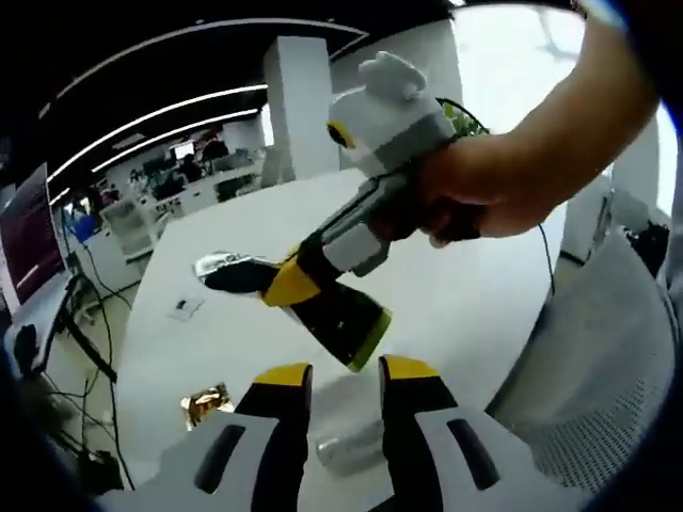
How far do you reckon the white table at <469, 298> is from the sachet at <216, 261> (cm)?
30.5 cm.
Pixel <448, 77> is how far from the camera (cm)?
175.9 cm.
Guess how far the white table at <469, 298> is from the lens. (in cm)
28.1 cm.
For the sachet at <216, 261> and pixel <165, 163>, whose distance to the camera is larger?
Pixel <165, 163>.
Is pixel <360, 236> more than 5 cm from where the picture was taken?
Yes.
